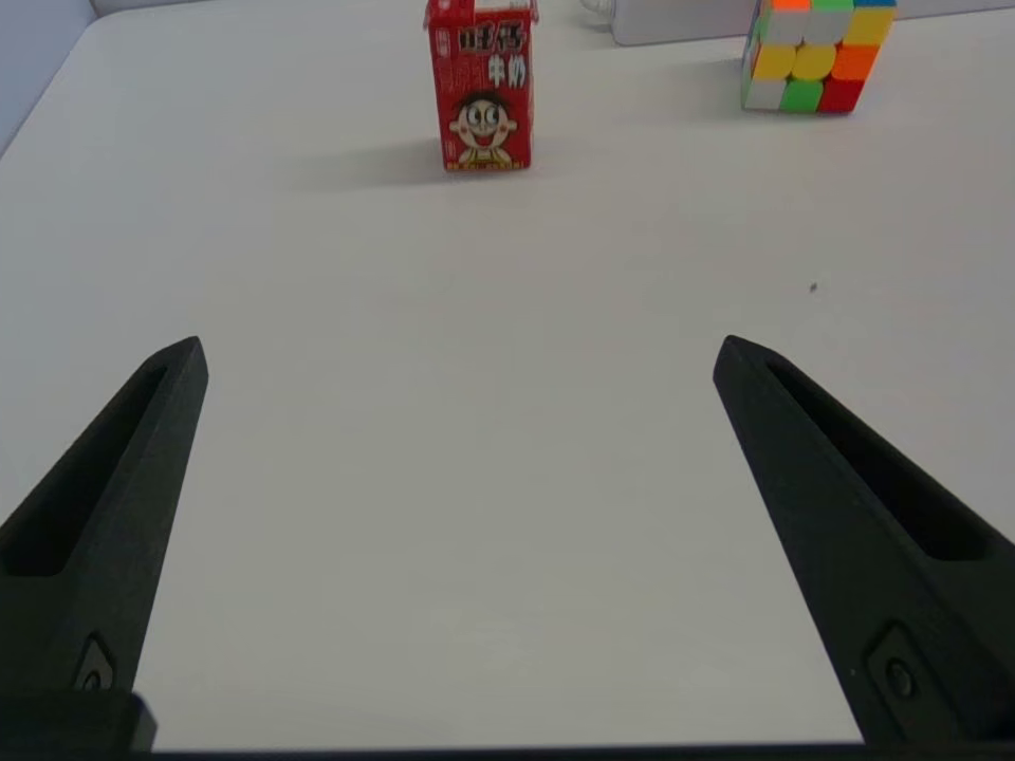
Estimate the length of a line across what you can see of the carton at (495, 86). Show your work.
Real span ≈ 4.9 cm
Edge pixels: (434, 86), (532, 86)
Span in the image = 532 − 434 = 98 px
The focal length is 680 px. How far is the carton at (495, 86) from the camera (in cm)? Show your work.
Distance = focal length × real span ÷ span in the image = 680 × 4.9 ÷ 98 = 34.0 cm
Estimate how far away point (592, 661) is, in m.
0.224
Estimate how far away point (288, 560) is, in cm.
25.9
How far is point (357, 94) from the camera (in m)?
0.441
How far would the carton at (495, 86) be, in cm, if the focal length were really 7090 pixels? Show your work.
Distance = focal length × real span ÷ span in the image = 7090 × 4.9 ÷ 98 = 354.5 cm
